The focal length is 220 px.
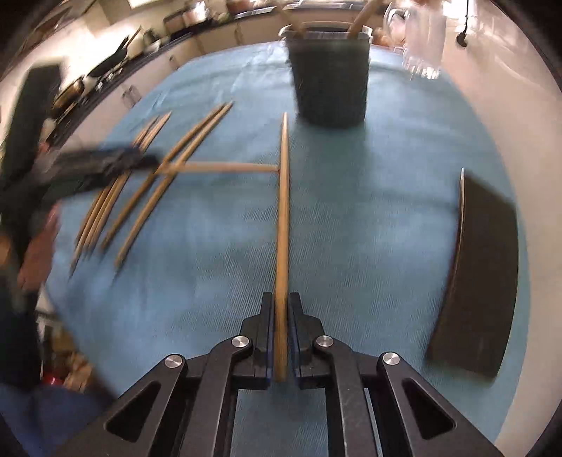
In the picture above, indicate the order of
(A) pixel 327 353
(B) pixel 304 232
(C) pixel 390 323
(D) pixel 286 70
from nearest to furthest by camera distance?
(A) pixel 327 353, (C) pixel 390 323, (B) pixel 304 232, (D) pixel 286 70

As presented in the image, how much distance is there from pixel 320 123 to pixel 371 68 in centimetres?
21.6

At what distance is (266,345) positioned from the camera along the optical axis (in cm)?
7.8

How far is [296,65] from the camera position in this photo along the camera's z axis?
0.443 feet

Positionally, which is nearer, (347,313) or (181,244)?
(347,313)

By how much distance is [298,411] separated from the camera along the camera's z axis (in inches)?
3.85

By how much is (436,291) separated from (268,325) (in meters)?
0.109

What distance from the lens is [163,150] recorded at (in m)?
0.228

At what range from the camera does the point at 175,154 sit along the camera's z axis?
0.218m

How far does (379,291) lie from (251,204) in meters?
0.111

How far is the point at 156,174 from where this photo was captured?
0.207 meters

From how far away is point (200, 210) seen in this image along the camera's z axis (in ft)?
0.563

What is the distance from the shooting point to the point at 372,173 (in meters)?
0.157

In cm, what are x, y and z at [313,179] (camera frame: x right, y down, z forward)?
(2.9, -5.0, 16.4)

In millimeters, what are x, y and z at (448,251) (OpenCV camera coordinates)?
(121, 6, 118)

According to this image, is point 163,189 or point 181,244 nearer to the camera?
point 181,244

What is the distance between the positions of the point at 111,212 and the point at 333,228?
0.247 metres

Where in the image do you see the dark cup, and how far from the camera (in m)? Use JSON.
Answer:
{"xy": [331, 81], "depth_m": 0.141}
